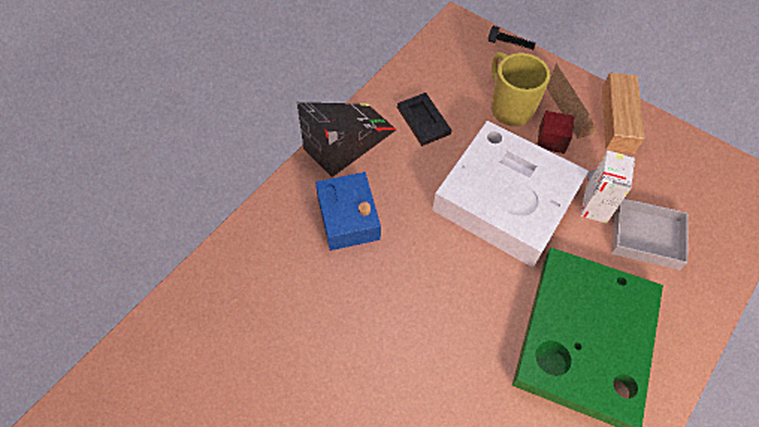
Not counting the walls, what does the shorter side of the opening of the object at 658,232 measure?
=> 7.4 cm
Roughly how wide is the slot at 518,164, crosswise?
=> 2.4 cm
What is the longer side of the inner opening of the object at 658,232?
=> 8.5 cm
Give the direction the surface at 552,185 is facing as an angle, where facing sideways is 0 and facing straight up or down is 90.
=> 90 deg
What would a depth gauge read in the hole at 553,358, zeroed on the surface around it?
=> 2.6 cm
